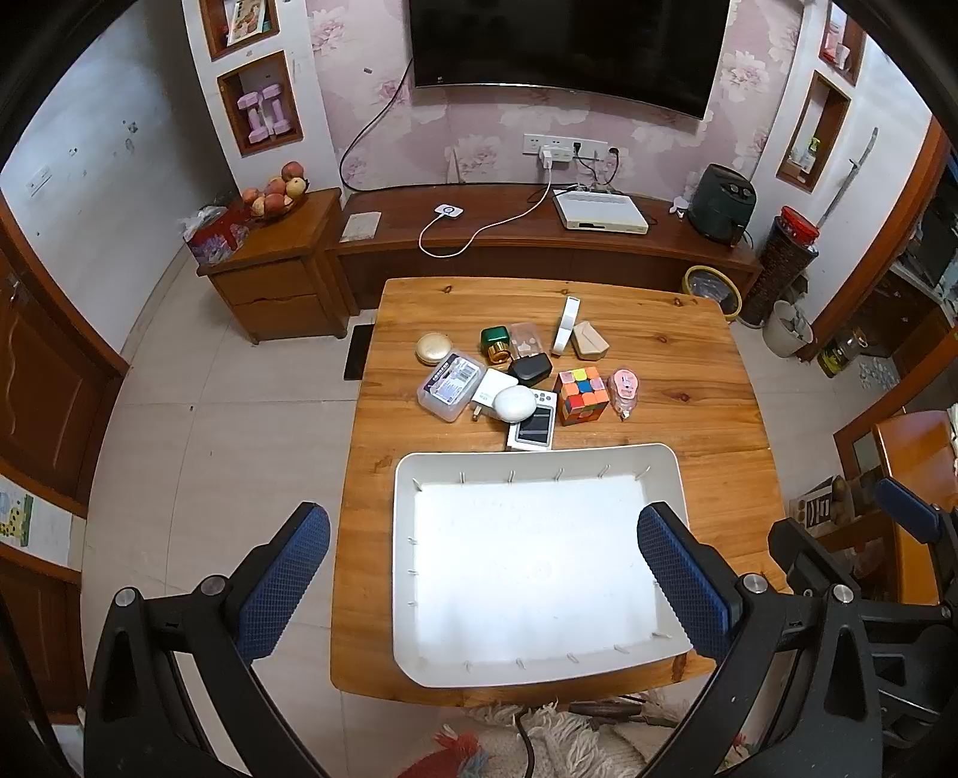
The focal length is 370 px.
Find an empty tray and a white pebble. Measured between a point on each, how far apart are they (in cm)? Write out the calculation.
Empty tray: pixel (668, 472), depth ≈ 37.9 cm
White pebble: pixel (514, 404), depth ≈ 43.6 cm
Offset in the image plane ≈ 19.2 cm
Depth offset = 43.6 - 37.9 = 5.7 cm
Distance = √(offset in the image plane² + depth offset²) = √(19.2² + 5.7²) = 20.0 cm
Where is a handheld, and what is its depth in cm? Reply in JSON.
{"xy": [532, 428], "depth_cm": 44.7}
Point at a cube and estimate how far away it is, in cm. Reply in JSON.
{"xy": [579, 394], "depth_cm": 43.8}
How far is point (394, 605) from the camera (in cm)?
29.7
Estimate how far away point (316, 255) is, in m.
1.03
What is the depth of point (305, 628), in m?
0.85
